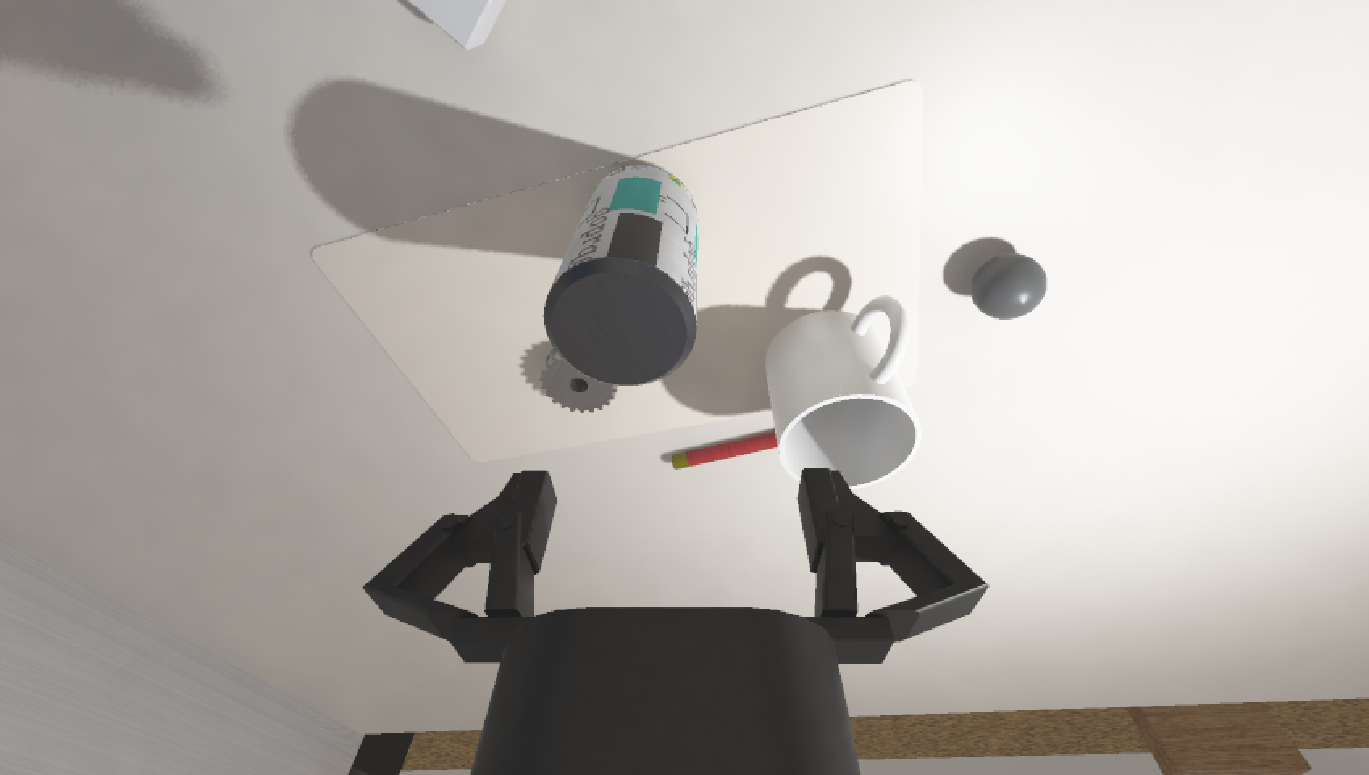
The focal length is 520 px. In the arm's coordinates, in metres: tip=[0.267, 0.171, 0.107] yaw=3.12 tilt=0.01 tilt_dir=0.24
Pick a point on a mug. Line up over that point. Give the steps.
Mug: pixel (835, 372)
Spot straight below the gripper: (683, 326)
Error right in the picture ≈ 0.086 m
Error up in the picture ≈ -0.071 m
Picture right, in the arm's axes = (cos(yaw), sin(yaw)) = (cos(3.12), sin(3.12)) = (-1.000, 0.022)
Picture up, in the arm's axes = (-sin(yaw), cos(yaw)) = (-0.022, -1.000)
Move = error right · picture right + error up · picture up = 0.086 · (-1.000, 0.022) + (-0.071) · (-0.022, -1.000) = (-0.084, 0.073) m
Target = tip + move = (0.267, 0.171) + (-0.084, 0.073) = (0.183, 0.244) m
Distance to move = √((-0.084)² + 0.073²) = 0.111 m
Lined up to begin with (within 0.02 m)? 0.111 ≥ 0.02, so no
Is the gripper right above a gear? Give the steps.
Gear: pixel (573, 388)
Spot straight below the gripper: (683, 326)
Error right in the picture ≈ -0.088 m
Error up in the picture ≈ -0.125 m
Picture right, in the arm's axes = (cos(yaw), sin(yaw)) = (cos(3.12), sin(3.12)) = (-1.000, 0.022)
Picture up, in the arm's axes = (-sin(yaw), cos(yaw)) = (-0.022, -1.000)
Move = error right · picture right + error up · picture up = -0.088 · (-1.000, 0.022) + (-0.125) · (-0.022, -1.000) = (0.091, 0.123) m
Target = tip + move = (0.267, 0.171) + (0.091, 0.123) = (0.358, 0.294) m
Distance to move = √(0.091² + 0.123²) = 0.153 m
Lined up (within 0.02 m)? 0.153 ≥ 0.02, so no
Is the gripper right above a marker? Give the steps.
Marker: pixel (724, 451)
Spot straight below the gripper: (683, 326)
Error right in the picture ≈ 0.024 m
Error up in the picture ≈ -0.201 m
Picture right, in the arm's axes = (cos(yaw), sin(yaw)) = (cos(3.12), sin(3.12)) = (-1.000, 0.022)
Picture up, in the arm's axes = (-sin(yaw), cos(yaw)) = (-0.022, -1.000)
Move = error right · picture right + error up · picture up = 0.024 · (-1.000, 0.022) + (-0.201) · (-0.022, -1.000) = (-0.020, 0.202) m
Target = tip + move = (0.267, 0.171) + (-0.020, 0.202) = (0.247, 0.373) m
Distance to move = √((-0.020)² + 0.202²) = 0.203 m
Lined up (within 0.02 m)? 0.203 ≥ 0.02, so no
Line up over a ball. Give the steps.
Ball: pixel (1008, 286)
Spot straight below the gripper: (683, 326)
Error right in the picture ≈ 0.185 m
Error up in the picture ≈ -0.035 m (measured in the arm's xy plane; from this camera angle, the point appears above the landing spot)
Picture right, in the arm's axes = (cos(yaw), sin(yaw)) = (cos(3.12), sin(3.12)) = (-1.000, 0.022)
Picture up, in the arm's axes = (-sin(yaw), cos(yaw)) = (-0.022, -1.000)
Move = error right · picture right + error up · picture up = 0.185 · (-1.000, 0.022) + (-0.035) · (-0.022, -1.000) = (-0.184, 0.039) m
Target = tip + move = (0.267, 0.171) + (-0.184, 0.039) = (0.083, 0.210) m
Distance to move = √((-0.184)² + 0.039²) = 0.188 m
Lined up to begin with (within 0.02 m)? 0.188 ≥ 0.02, so no
